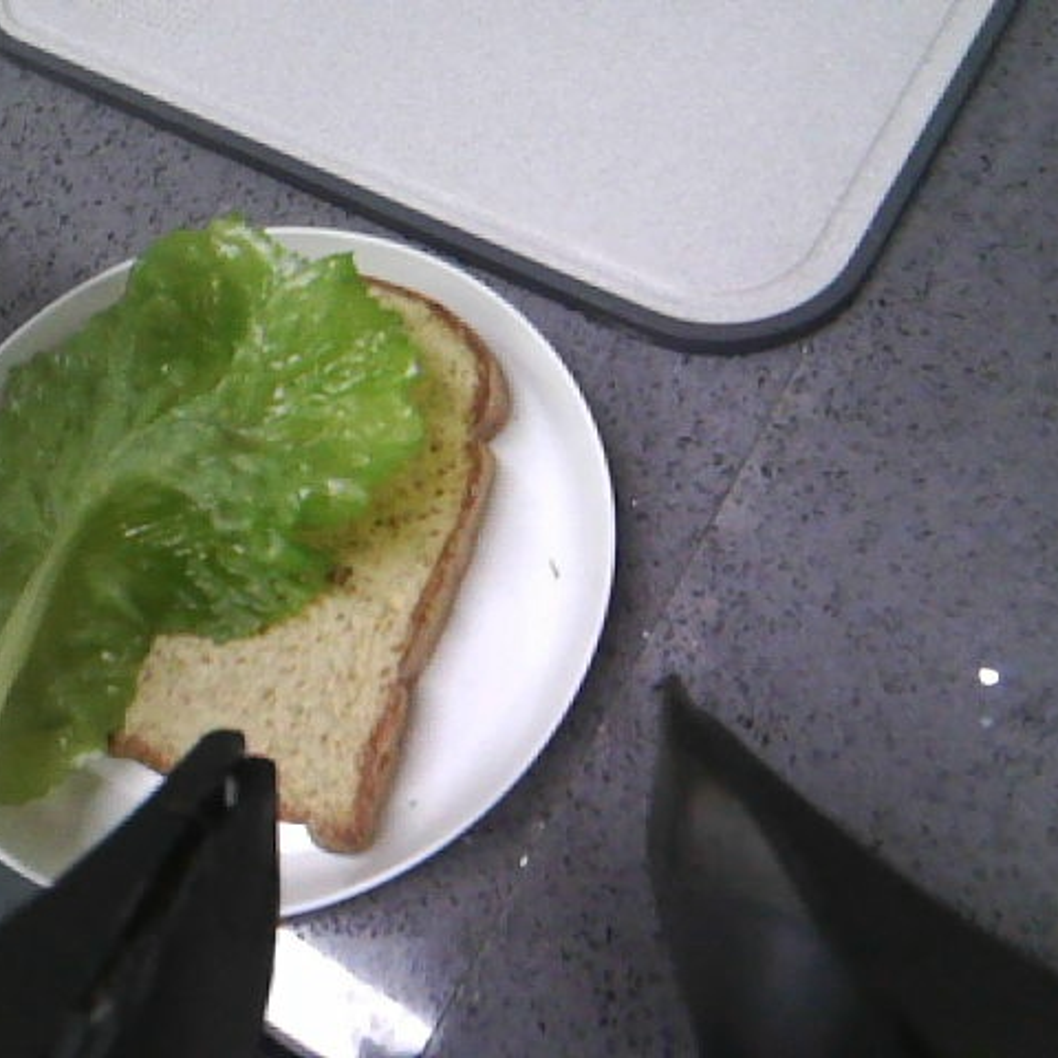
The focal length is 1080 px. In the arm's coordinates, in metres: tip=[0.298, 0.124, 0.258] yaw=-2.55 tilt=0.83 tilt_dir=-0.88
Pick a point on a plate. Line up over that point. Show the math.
Plate: pixel (499, 684)
Going straight down, the gripper lands at: (531, 931)
Gap right in the image ≈ -0.004 m
Gap up in the image ≈ 0.055 m
Image right, in the arm's axes = (cos(yaw), sin(yaw)) = (cos(-2.55), sin(-2.55)) = (-0.830, -0.558)
Image up, in the arm's axes = (-sin(yaw), cos(yaw)) = (0.558, -0.830)
Move = gap right × image right + gap up × image up = -0.004 × (-0.830, -0.558) + 0.055 × (0.558, -0.830) = (0.034, -0.043) m
Target = tip + move = (0.298, 0.124) + (0.034, -0.043) = (0.332, 0.081) m
Length of the move = √(0.034² + (-0.043)²) = 0.055 m
Lined up to begin with (within 0.02 m)? 0.055 ≥ 0.02, so no
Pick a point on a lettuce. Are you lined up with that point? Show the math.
Lettuce: pixel (157, 479)
Going straight down, the gripper lands at: (531, 931)
Gap right in the image ≈ -0.078 m
Gap up in the image ≈ 0.095 m
Image right, in the arm's axes = (cos(yaw), sin(yaw)) = (cos(-2.55), sin(-2.55)) = (-0.830, -0.558)
Image up, in the arm's axes = (-sin(yaw), cos(yaw)) = (0.558, -0.830)
Move = gap right × image right + gap up × image up = -0.078 × (-0.830, -0.558) + 0.095 × (0.558, -0.830) = (0.118, -0.035) m
Target = tip + move = (0.298, 0.124) + (0.118, -0.035) = (0.416, 0.089) m
Length of the move = √(0.118² + (-0.035)²) = 0.123 m
Lined up (within 0.02 m)? 0.123 ≥ 0.02, so no
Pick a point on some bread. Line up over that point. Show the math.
Bread: pixel (318, 688)
Going straight down, the gripper lands at: (531, 931)
Gap right in the image ≈ -0.045 m
Gap up in the image ≈ 0.052 m
Image right, in the arm's axes = (cos(yaw), sin(yaw)) = (cos(-2.55), sin(-2.55)) = (-0.830, -0.558)
Image up, in the arm's axes = (-sin(yaw), cos(yaw)) = (0.558, -0.830)
Move = gap right × image right + gap up × image up = -0.045 × (-0.830, -0.558) + 0.052 × (0.558, -0.830) = (0.066, -0.018) m
Target = tip + move = (0.298, 0.124) + (0.066, -0.018) = (0.364, 0.106) m
Length of the move = √(0.066² + (-0.018)²) = 0.068 m
Lined up to begin with (within 0.02 m)? 0.068 ≥ 0.02, so no
